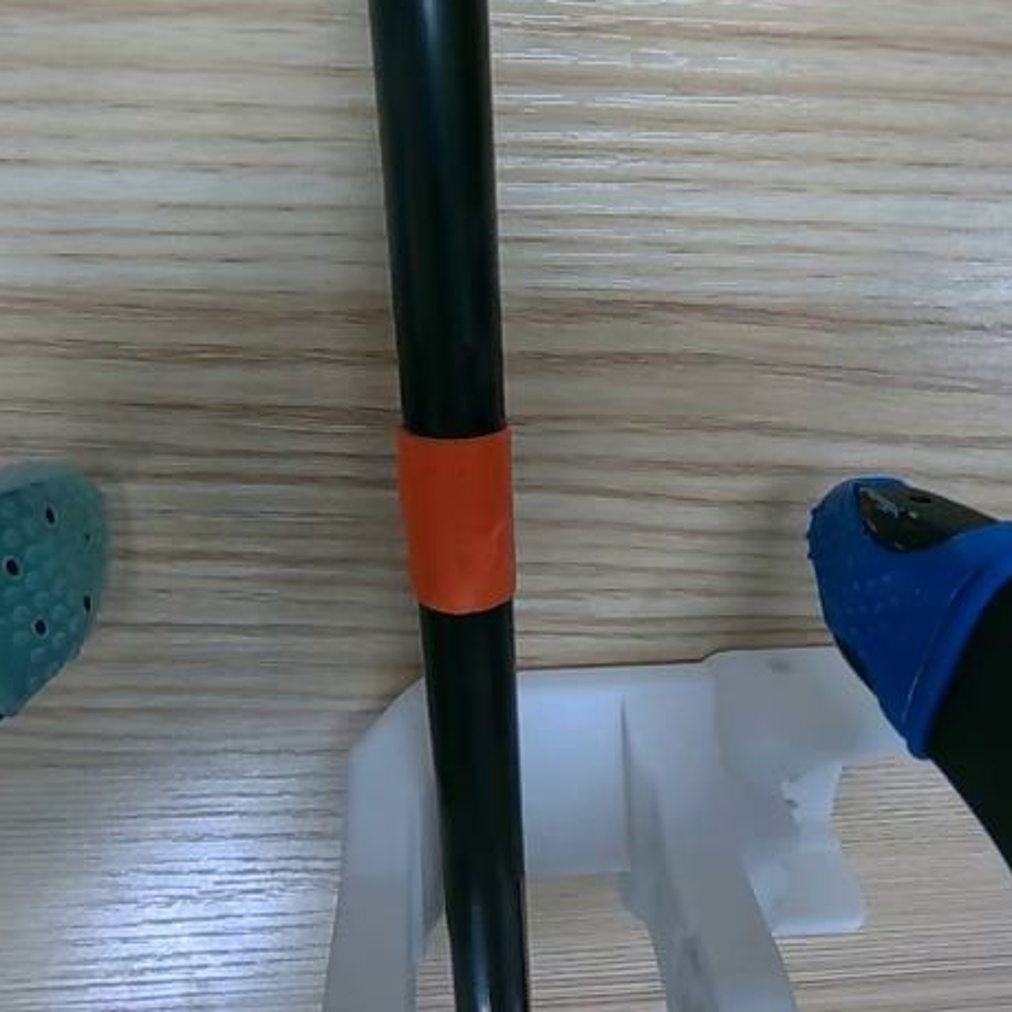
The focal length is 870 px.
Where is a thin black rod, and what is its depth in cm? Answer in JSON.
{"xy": [437, 219], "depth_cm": 8.4}
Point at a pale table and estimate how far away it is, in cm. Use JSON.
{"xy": [878, 219], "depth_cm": 12.0}
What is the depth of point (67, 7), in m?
0.100
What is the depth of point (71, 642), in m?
0.106
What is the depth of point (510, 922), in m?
0.118
